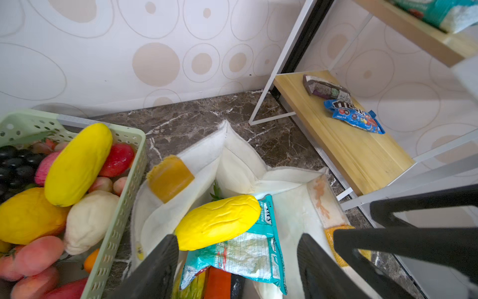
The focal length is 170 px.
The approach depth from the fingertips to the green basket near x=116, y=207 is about 5 inches.
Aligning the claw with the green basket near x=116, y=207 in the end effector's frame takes 7 inches left and 4 inches down.
